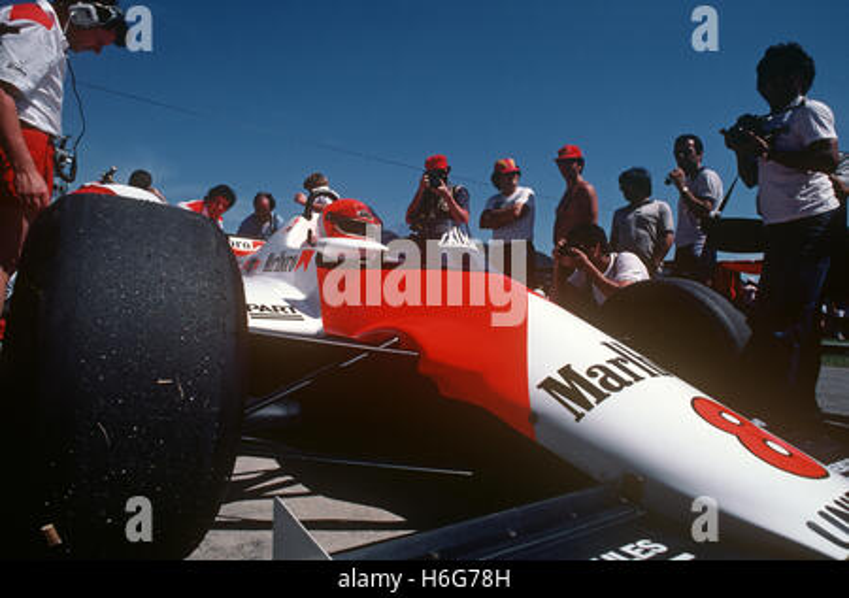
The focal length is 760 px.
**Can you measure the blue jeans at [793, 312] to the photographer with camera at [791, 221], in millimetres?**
408 mm

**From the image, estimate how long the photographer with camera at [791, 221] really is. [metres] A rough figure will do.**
1.63 m

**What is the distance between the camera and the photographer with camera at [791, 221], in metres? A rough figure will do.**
3.32 m

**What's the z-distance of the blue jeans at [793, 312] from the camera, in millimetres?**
3221 mm

